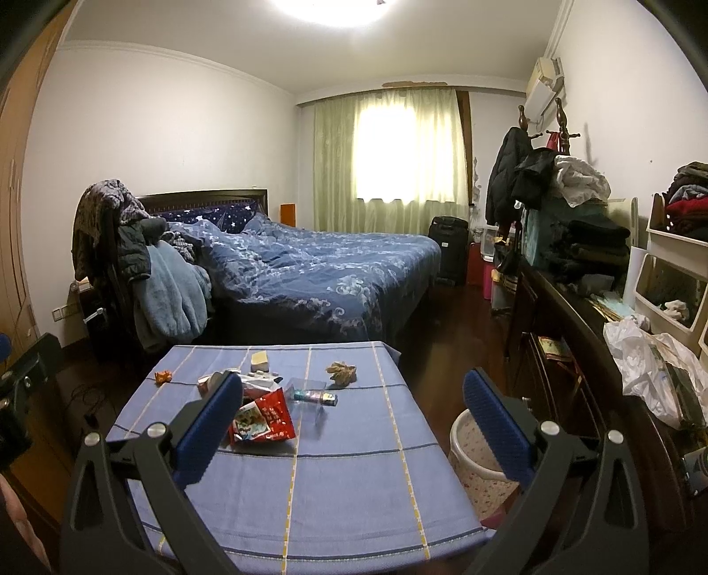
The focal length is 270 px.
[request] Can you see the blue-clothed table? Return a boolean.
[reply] true
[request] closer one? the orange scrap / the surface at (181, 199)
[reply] the orange scrap
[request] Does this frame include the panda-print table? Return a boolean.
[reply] false
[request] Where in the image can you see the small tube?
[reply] (315, 396)
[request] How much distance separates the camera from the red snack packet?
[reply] approximately 37.0 cm
